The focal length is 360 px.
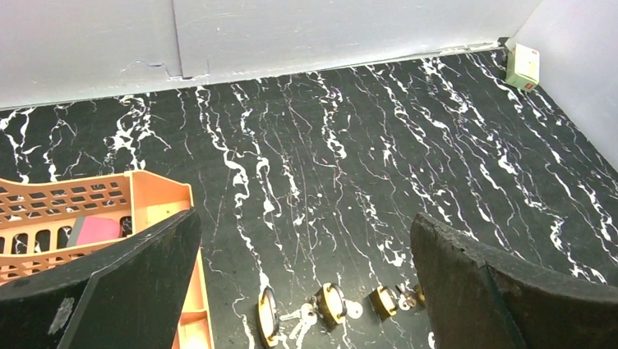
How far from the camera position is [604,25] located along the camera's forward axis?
0.693m

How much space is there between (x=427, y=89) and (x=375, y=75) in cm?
10.9

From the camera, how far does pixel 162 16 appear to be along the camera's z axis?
51.3cm

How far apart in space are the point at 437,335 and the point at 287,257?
1.217ft

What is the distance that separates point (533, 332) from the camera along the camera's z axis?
0.069 meters

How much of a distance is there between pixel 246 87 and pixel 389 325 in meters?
0.445

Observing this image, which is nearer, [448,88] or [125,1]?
[125,1]

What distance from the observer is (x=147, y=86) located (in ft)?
1.926

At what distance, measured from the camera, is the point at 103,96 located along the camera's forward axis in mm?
566

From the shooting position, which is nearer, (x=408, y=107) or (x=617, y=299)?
(x=617, y=299)

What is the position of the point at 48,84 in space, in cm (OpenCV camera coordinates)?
(-39.6, -13.7, 53.3)

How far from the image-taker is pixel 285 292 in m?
0.453

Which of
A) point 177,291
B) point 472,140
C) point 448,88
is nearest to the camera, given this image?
point 177,291

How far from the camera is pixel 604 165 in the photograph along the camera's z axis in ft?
2.275

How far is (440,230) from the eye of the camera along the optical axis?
4.66 inches

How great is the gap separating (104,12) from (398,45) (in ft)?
1.769

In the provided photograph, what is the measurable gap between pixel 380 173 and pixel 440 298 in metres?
0.473

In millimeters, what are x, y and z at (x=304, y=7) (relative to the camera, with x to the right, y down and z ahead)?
(-8, -276, 588)

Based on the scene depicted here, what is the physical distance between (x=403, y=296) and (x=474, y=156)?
310 millimetres

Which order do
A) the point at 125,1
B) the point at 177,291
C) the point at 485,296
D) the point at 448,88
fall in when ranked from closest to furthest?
1. the point at 485,296
2. the point at 177,291
3. the point at 125,1
4. the point at 448,88

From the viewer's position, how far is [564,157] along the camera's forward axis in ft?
2.243

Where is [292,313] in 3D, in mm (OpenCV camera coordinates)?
(-21, 173, 441)
